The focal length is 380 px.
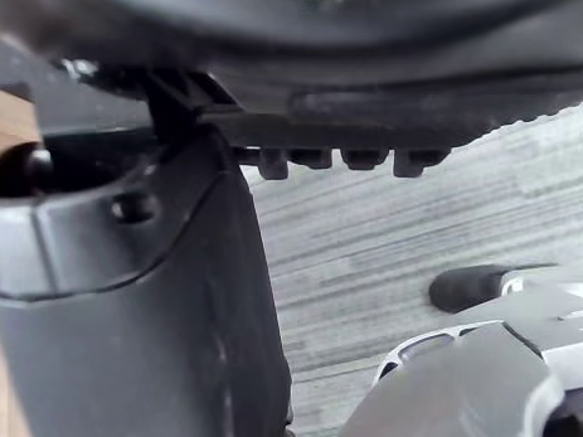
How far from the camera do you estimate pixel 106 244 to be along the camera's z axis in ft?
0.155

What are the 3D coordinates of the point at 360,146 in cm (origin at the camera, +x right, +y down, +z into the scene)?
(1.6, -1.6, 8.7)

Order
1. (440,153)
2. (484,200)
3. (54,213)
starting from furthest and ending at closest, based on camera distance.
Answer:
(484,200)
(440,153)
(54,213)

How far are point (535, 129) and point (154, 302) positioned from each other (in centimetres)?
66.8

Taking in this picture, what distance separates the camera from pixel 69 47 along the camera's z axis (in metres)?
0.049

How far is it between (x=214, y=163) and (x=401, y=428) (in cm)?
6.0

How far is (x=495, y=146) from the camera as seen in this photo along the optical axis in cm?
59.1

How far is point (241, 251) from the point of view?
6.7 centimetres

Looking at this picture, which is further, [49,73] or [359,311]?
[359,311]

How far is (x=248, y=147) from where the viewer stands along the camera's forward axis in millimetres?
93

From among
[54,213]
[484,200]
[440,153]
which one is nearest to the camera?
[54,213]

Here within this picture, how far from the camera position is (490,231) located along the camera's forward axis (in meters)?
0.565

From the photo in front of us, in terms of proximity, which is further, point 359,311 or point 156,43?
point 359,311

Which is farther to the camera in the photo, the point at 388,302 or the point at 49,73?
the point at 388,302

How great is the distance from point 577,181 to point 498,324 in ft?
1.791

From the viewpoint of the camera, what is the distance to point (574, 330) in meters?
0.119

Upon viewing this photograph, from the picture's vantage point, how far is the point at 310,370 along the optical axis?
0.626 metres

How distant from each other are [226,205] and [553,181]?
2.054 feet

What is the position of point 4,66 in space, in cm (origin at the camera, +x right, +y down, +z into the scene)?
(-3.9, -2.1, 5.5)

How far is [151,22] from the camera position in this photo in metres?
0.043

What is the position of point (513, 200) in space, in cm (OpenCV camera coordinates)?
(33.4, -2.6, 56.2)

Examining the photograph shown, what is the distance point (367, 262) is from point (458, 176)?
0.656ft

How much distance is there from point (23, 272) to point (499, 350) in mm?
101
